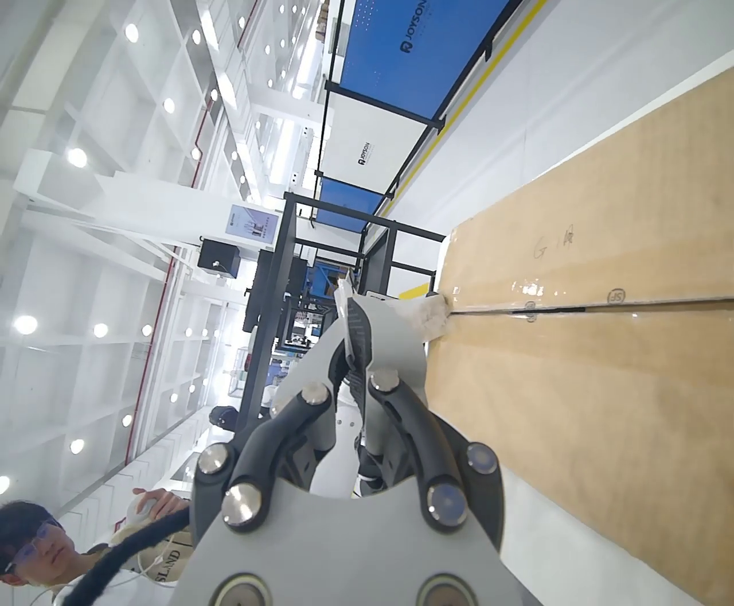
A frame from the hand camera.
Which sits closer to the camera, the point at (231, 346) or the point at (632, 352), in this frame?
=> The point at (632, 352) is nearer.
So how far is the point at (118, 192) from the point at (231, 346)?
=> My estimate is 337 centimetres.
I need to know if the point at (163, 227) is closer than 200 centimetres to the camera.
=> No
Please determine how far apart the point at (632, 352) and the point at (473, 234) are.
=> About 21 centimetres, straight-line.
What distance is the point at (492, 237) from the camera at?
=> 28 centimetres from the camera.
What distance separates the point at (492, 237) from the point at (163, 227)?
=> roughly 404 centimetres
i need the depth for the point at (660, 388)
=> The point at (660, 388) sits about 12 centimetres away.
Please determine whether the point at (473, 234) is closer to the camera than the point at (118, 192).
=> Yes
